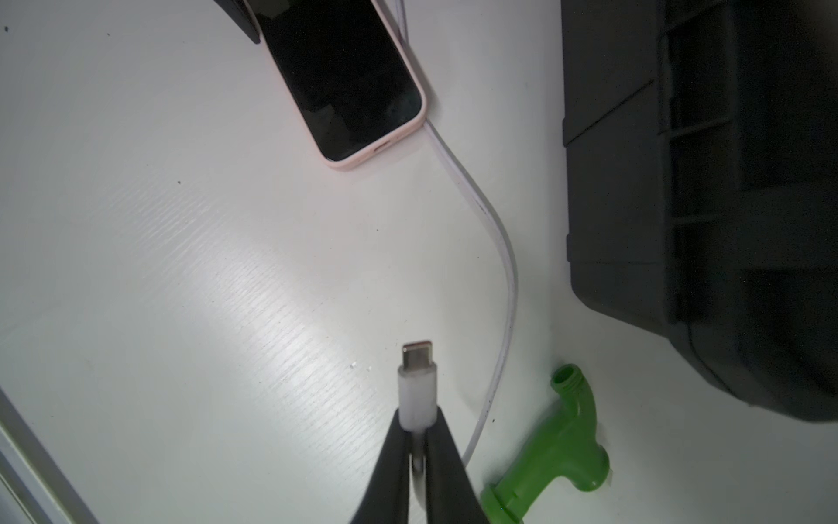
**Question:** Looking at the wrist camera feed, what's the up/down separation between the phone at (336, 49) and the gripper's pointing line?
**Answer:** 11.4 cm up

**Question:** What's the spacing between the jaw tips and the green fitting?
**Answer:** 12.7 cm

**Question:** Along the approach direction, how far must the gripper still advance to reach the phone?
**Answer:** 15.5 cm

**Question:** How far must the fingertips go to be at the black toolbox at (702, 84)?
**Answer:** 13.2 cm

**Question:** If you want to line up with the phone, is it a left or a right move?
**Answer:** left

